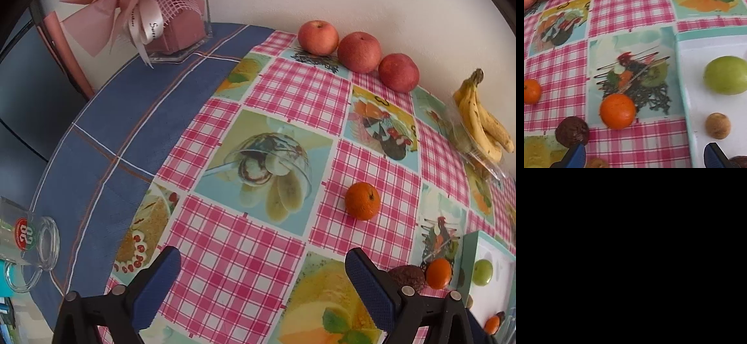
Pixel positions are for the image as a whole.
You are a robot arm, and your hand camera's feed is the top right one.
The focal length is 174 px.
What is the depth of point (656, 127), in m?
0.177
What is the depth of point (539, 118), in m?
0.204
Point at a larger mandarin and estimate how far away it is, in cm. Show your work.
Location: (617, 111)
Edge pixels: (599, 111), (636, 111)
Apparent size = 636 - 599 = 37 px
Physical size ~ 3.6 cm
Depth = focal length * physical size / apparent size = 174 * 3.6 / 37 = 16.9 cm
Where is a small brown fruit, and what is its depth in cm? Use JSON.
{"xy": [718, 125], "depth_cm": 14.6}
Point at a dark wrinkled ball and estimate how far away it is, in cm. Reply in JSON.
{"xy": [572, 132], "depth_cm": 15.9}
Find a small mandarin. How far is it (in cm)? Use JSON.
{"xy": [530, 91], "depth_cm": 19.2}
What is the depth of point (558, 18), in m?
0.259
